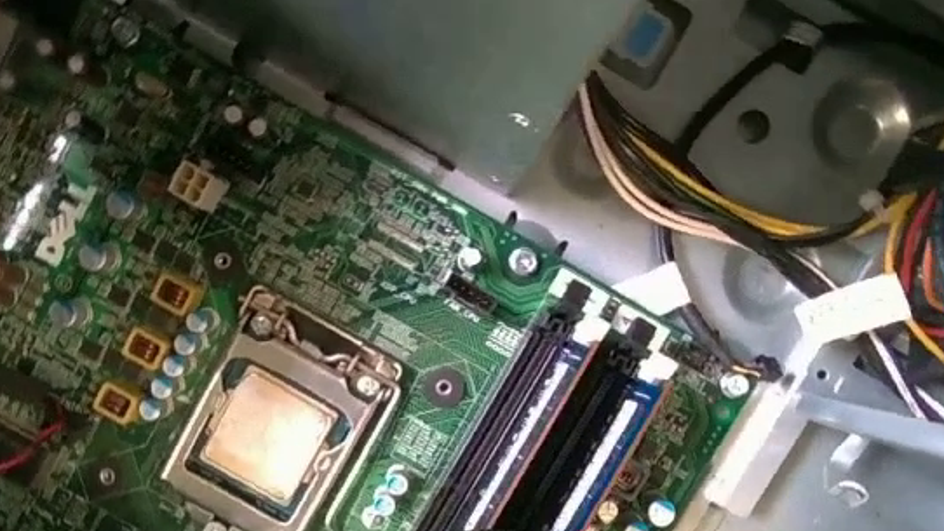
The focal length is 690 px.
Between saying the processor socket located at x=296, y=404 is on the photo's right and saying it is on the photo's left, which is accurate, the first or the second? the second
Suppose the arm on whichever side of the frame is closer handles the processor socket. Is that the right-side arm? no
